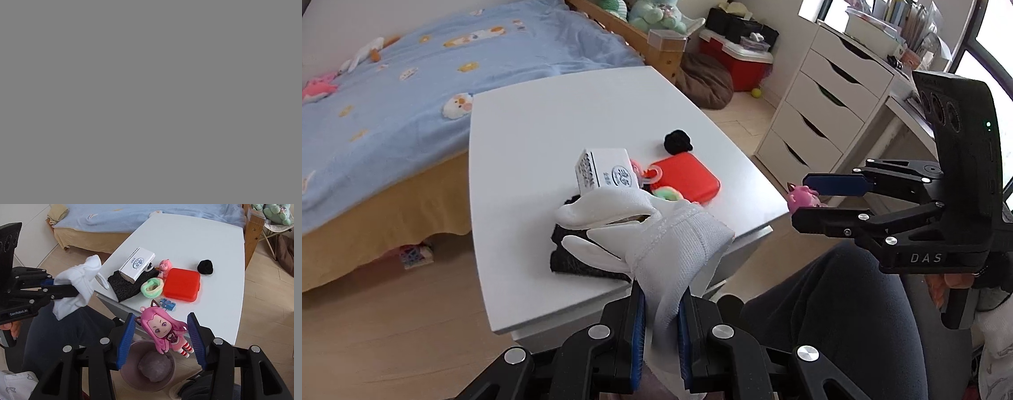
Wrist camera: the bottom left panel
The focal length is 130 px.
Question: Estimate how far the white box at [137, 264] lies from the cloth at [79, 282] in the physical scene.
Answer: 11.8 cm

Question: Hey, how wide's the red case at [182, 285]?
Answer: 6.4 cm

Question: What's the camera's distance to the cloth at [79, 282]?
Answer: 13.3 cm

